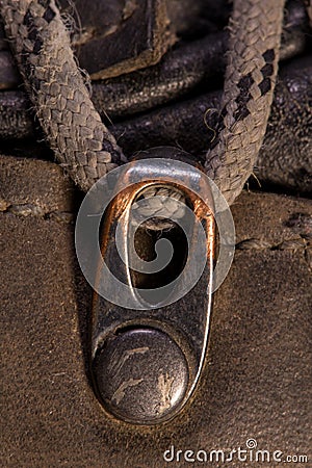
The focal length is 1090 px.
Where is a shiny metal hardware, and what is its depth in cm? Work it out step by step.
Location: (152, 329)
Edge pixels: (139, 422), (169, 148)
Size in pixels = √((169 − 139)² + (422 − 148)²) = 276 px
Physical size ≈ 2.6 cm
Distance from the camera = focal length × physical size / size in pixels = 1090 × 2.6 / 276 = 10.3 cm
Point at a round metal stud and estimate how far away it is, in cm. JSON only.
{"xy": [141, 375], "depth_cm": 10.2}
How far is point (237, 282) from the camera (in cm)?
10.7
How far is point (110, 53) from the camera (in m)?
0.114
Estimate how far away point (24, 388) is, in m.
0.104
